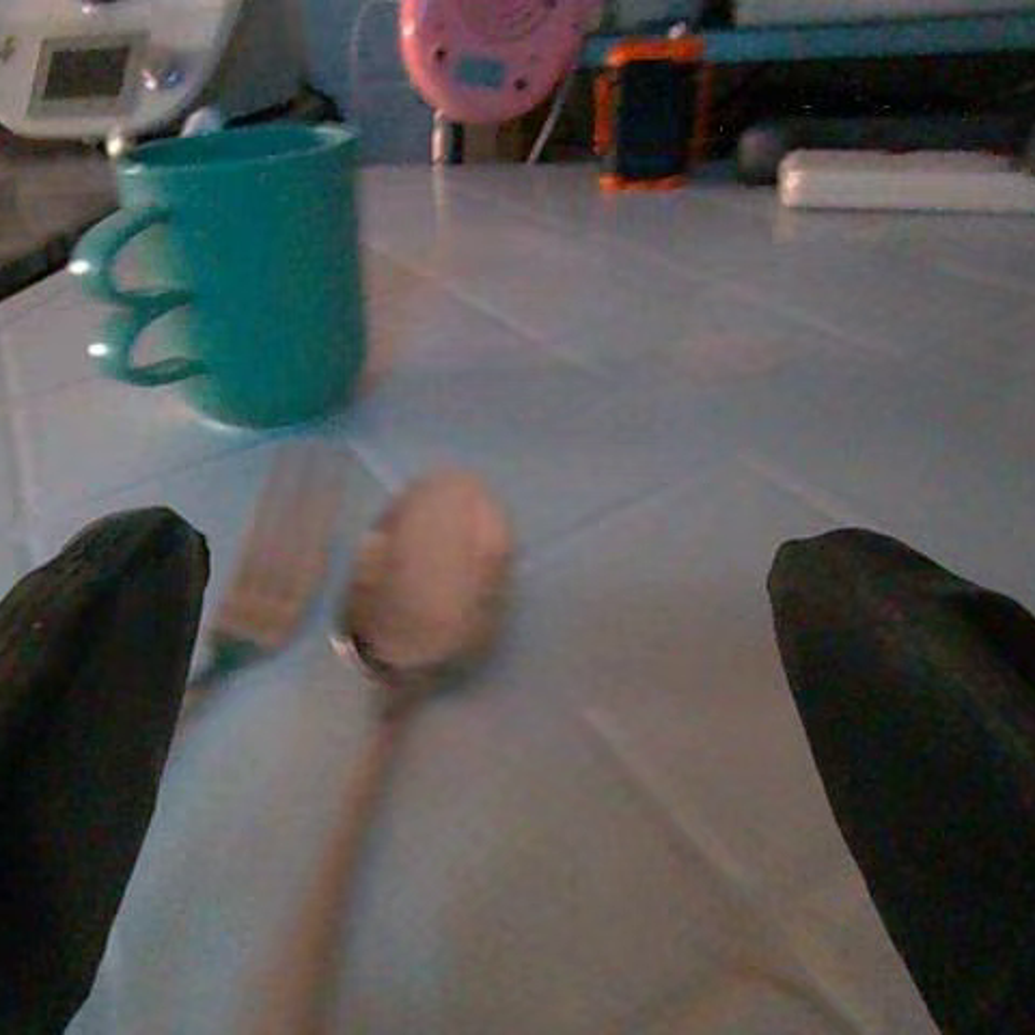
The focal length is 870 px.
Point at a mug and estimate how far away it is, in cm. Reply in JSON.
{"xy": [251, 214], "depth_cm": 26.0}
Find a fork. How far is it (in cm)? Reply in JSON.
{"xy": [285, 555], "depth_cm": 24.6}
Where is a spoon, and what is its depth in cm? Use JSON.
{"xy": [423, 602], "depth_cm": 20.3}
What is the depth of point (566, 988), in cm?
13.8
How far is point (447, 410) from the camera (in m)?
0.32
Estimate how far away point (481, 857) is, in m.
0.16
